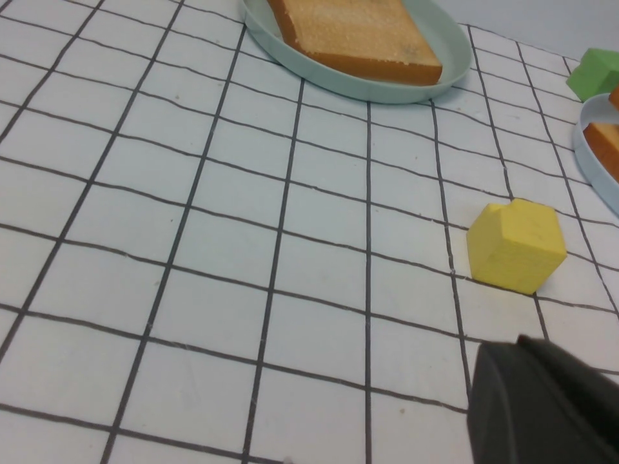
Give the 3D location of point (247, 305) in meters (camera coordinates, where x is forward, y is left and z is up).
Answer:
(0.249, 0.027, -0.032)

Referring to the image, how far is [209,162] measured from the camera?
30.3 centimetres

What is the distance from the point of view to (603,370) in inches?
11.43

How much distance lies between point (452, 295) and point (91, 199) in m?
0.18

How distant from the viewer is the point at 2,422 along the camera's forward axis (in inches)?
7.30

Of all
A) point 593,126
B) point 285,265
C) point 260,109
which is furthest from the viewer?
point 593,126

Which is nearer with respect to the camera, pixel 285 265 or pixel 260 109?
pixel 285 265

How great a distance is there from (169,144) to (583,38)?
0.43m

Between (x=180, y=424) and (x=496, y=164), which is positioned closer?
(x=180, y=424)

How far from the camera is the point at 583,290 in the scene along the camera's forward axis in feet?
1.08

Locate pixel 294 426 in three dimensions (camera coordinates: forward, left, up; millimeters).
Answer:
(218, 5, -73)

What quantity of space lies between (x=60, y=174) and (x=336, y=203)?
138 mm

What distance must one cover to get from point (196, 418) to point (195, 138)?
0.526ft

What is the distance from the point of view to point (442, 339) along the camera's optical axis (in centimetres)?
27.1

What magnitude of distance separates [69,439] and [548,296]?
9.61 inches

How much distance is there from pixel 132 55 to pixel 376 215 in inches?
6.91

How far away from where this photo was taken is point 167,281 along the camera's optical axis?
24.4cm

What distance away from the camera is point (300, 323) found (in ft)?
0.83

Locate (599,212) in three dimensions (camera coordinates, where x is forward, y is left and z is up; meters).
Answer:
(0.389, -0.189, 0.013)

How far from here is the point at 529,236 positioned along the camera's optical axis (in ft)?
0.95

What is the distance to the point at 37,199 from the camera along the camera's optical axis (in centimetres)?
25.1

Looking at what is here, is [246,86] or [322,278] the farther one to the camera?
[246,86]

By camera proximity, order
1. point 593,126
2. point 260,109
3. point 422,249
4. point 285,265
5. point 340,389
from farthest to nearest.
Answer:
point 593,126 → point 260,109 → point 422,249 → point 285,265 → point 340,389
